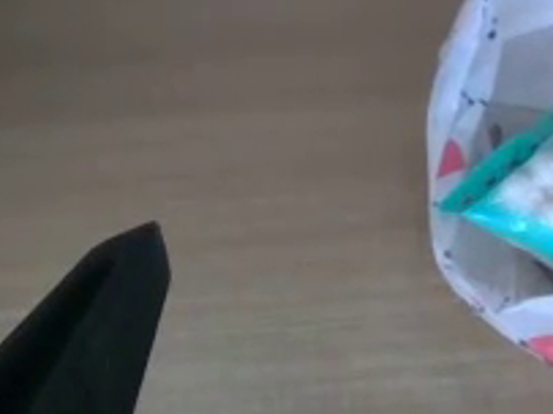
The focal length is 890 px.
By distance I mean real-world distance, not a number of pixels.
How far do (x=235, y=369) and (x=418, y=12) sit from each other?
0.280 metres

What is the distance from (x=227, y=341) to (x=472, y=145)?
16.0 centimetres

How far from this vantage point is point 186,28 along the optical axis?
2.000 feet

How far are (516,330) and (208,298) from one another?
0.553 ft

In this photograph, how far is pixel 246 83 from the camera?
57.2 cm

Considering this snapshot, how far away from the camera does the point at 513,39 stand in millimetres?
537

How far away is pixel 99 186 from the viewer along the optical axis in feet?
1.750

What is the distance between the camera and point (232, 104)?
562mm

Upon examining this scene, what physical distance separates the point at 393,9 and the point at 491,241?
226 mm

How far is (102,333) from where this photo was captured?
0.105 meters

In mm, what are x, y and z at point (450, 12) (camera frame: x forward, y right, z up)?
(592, 116, 127)

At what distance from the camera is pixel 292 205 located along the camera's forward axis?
507 mm

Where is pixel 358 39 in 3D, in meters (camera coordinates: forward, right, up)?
(0.586, 0.055, 0.106)

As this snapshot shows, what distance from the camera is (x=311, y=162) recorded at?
1.724ft

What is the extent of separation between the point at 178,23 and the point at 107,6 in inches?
2.08

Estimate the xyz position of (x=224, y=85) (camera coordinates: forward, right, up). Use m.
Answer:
(0.573, -0.029, 0.072)

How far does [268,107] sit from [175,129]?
5.6cm

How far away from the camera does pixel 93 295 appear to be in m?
0.109
